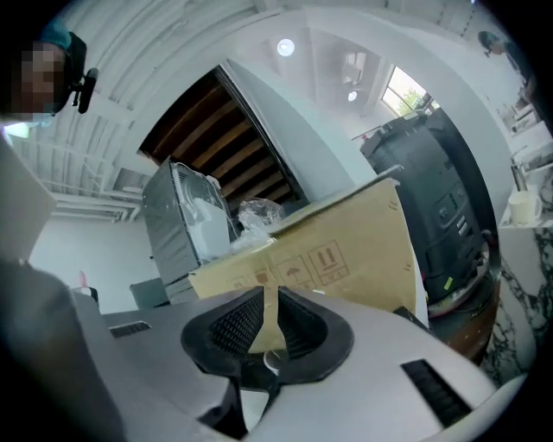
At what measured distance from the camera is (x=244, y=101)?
1.226 metres

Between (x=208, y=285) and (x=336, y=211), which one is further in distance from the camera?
(x=208, y=285)

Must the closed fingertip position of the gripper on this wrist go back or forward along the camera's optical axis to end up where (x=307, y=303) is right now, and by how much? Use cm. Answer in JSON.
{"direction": "back", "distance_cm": 2.9}

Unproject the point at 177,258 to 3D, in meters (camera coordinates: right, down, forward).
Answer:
(-0.595, 0.230, 0.679)

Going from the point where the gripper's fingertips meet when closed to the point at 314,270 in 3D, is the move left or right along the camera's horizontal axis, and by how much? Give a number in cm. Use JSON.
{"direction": "right", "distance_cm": 7.4}

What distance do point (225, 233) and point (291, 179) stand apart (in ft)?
4.870

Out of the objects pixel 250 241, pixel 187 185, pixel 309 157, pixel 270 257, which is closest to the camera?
pixel 270 257

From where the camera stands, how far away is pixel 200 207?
82.4 cm

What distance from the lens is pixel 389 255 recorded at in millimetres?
177

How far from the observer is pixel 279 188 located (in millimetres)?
2136

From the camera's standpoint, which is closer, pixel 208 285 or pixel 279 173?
pixel 208 285

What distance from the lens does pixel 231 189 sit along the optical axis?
185.2 centimetres

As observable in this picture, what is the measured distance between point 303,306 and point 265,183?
6.532ft

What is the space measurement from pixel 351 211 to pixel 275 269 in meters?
0.160

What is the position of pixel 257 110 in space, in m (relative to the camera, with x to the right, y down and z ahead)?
(-0.228, -1.444, 1.400)

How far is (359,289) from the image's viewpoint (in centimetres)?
19.4

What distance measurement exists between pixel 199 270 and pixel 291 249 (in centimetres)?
31.7

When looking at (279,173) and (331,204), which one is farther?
(279,173)

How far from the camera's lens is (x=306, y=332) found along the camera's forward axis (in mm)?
69

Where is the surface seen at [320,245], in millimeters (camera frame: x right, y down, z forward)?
(73, 39, 201)

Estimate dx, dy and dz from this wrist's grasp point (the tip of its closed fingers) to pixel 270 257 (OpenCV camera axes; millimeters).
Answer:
(1, 11, 116)

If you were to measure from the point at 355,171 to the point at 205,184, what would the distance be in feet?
3.576

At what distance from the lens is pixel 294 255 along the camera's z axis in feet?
0.696

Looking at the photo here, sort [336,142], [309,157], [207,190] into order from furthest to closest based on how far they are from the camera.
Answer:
[207,190]
[309,157]
[336,142]

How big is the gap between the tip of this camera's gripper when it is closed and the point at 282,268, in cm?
11.9

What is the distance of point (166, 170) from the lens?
742 mm

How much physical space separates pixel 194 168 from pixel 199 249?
738 millimetres
